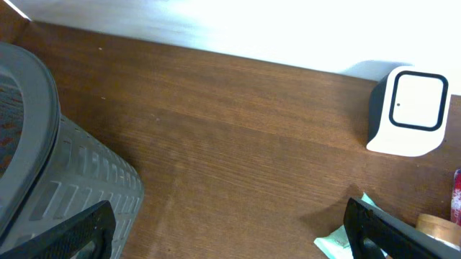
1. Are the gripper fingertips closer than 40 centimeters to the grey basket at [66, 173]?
yes
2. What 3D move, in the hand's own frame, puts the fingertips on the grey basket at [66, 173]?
left 13.0 centimeters, down 4.0 centimeters, forward 7.9 centimeters
